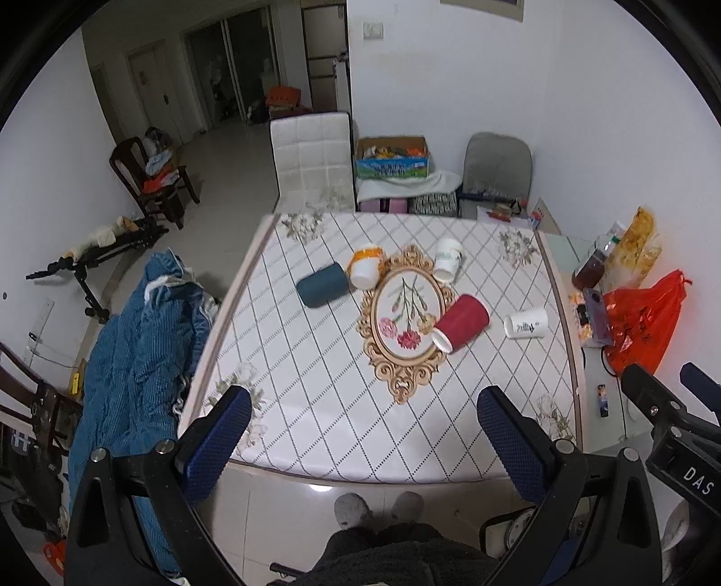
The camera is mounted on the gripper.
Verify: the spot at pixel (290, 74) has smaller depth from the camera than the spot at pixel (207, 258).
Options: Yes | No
No
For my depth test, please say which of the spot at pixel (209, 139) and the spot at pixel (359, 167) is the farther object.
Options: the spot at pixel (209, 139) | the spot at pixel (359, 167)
the spot at pixel (209, 139)
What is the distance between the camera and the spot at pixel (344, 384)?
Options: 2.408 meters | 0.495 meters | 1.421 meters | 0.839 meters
0.495 meters
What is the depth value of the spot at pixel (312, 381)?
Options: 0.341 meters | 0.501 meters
0.501 meters
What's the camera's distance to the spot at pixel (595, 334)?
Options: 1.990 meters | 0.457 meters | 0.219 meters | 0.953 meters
0.457 meters
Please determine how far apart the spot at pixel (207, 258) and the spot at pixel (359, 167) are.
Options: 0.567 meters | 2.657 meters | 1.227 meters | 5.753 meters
1.227 meters
